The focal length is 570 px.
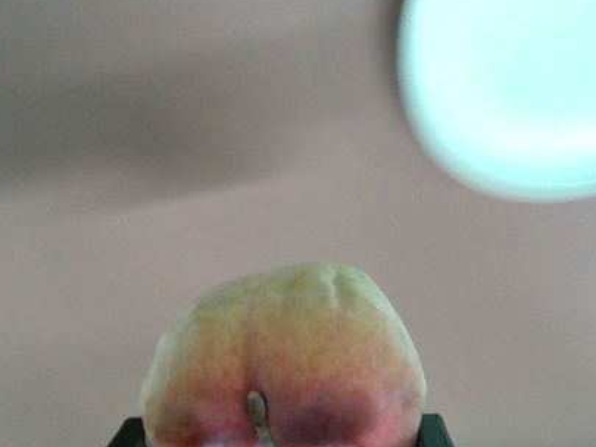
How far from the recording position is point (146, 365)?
450 millimetres

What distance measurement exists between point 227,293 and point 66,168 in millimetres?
198

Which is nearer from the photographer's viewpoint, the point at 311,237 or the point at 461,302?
the point at 311,237

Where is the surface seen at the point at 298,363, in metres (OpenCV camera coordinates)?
(0.000, 0.033, 0.134)

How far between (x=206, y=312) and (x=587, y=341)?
0.449 m

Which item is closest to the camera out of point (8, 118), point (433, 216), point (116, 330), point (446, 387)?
point (8, 118)

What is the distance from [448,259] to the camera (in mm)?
398

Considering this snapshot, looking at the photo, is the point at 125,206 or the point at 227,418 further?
the point at 125,206

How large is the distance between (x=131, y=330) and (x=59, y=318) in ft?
0.162

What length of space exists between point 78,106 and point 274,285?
0.187 m

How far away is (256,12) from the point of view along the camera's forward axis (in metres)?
0.267

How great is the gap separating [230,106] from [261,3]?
0.057 m

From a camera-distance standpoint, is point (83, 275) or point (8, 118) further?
point (83, 275)

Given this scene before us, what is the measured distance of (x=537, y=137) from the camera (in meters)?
0.325

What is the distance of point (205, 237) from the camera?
1.191 ft

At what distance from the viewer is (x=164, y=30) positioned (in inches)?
10.60

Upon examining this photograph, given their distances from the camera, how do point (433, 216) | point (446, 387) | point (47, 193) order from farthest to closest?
point (446, 387)
point (433, 216)
point (47, 193)

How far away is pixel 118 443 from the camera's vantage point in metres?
0.138

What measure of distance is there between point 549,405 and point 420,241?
0.308 meters

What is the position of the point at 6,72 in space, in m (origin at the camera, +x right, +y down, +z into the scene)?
(-0.139, -0.072, 0.276)

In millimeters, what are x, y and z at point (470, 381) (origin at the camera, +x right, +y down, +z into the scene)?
(160, 147, 519)

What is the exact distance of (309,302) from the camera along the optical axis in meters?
0.148

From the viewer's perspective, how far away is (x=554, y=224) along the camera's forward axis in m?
0.385
